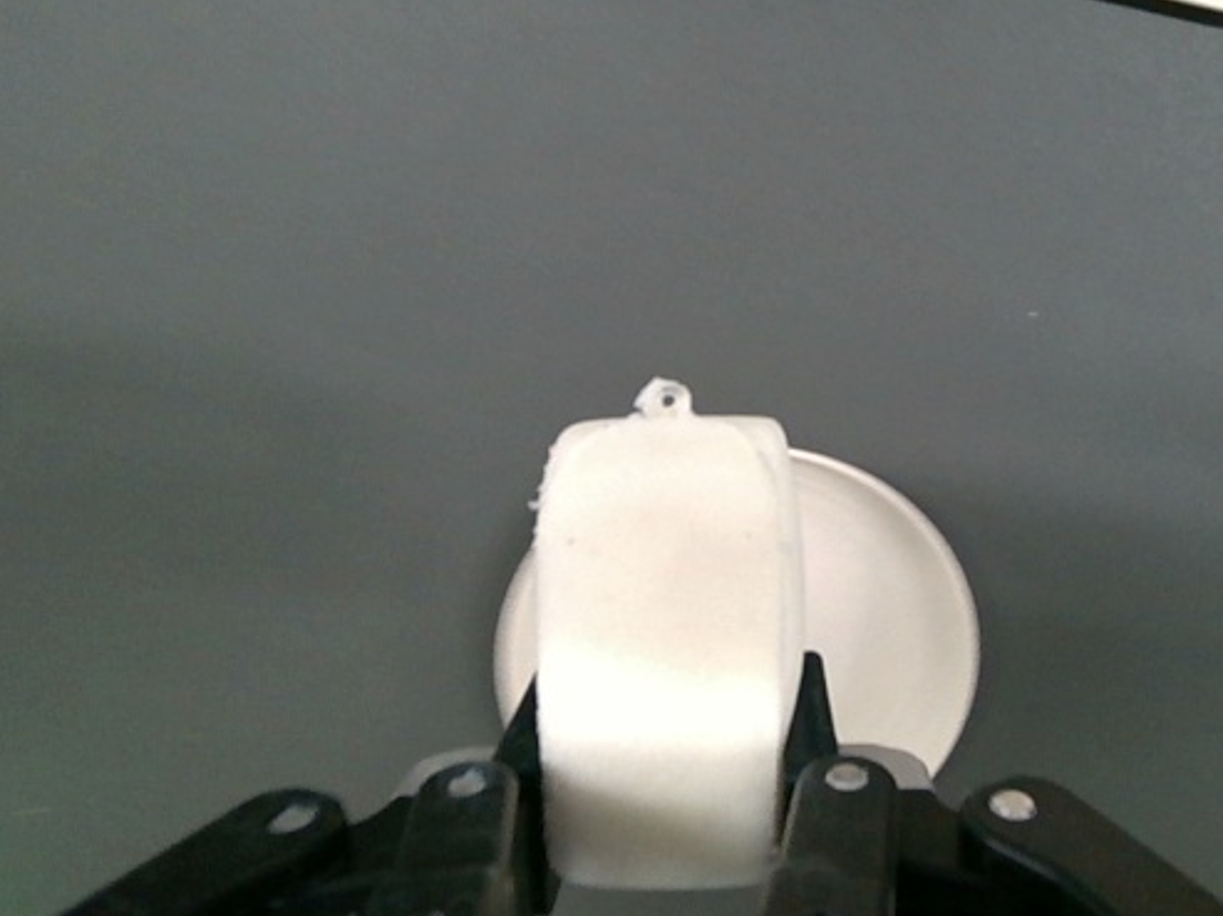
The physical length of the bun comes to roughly 7.6cm.
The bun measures 3.9cm across.
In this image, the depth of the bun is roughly 13.9cm.
